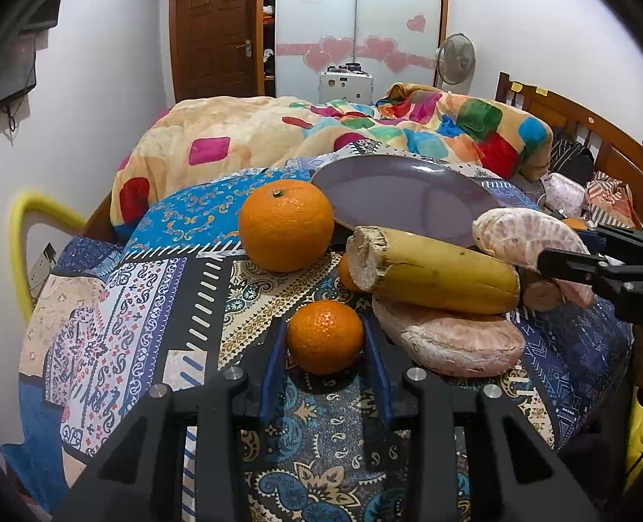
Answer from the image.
Let me know how far beyond pixel (274, 176) pixel (290, 127) sits along the viewing direction. Answer in centimetres.

roughly 23.8 cm

Pixel (458, 83) and pixel (385, 97): which is further from the camera?

pixel (458, 83)

Depth of pixel (417, 295) from the viewer? Answer in centimetres.

roughly 11.9 cm

